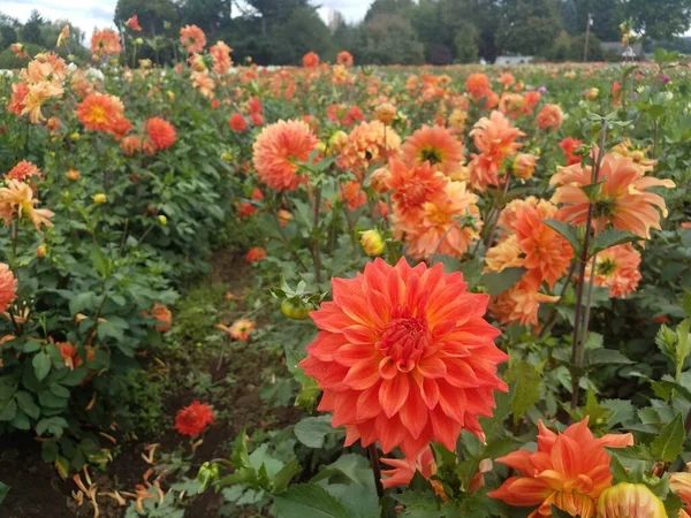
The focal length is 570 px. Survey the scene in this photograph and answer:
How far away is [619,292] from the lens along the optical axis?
1.63 meters

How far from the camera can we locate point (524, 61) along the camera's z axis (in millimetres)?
17359

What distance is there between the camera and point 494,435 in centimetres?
81

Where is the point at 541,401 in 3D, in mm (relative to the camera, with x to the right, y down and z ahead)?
(553, 401, 1601)

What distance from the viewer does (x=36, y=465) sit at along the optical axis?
208cm

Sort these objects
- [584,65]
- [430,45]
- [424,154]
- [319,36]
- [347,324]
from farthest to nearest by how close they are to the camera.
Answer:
[430,45] > [584,65] > [319,36] > [424,154] > [347,324]

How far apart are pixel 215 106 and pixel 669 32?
3.47 metres

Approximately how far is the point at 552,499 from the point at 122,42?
13.6 feet

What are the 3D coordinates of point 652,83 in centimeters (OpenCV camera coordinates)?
(149, -85, 276)

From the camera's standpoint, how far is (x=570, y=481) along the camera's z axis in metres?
0.64

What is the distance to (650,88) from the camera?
2.47 metres

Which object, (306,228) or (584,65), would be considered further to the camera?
(584,65)

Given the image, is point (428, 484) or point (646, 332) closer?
point (428, 484)

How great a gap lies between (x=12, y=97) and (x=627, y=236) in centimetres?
261

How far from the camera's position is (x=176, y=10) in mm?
3682

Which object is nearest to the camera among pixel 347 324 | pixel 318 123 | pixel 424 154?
pixel 347 324

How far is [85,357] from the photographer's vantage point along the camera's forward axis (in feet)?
6.57

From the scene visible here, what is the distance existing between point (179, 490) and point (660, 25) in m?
3.18

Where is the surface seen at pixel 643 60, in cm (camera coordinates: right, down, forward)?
(171, -114, 326)

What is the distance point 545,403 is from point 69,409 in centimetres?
174

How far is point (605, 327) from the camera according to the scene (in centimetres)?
207

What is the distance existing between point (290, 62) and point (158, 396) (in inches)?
242

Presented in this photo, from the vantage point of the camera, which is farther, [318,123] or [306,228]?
[318,123]
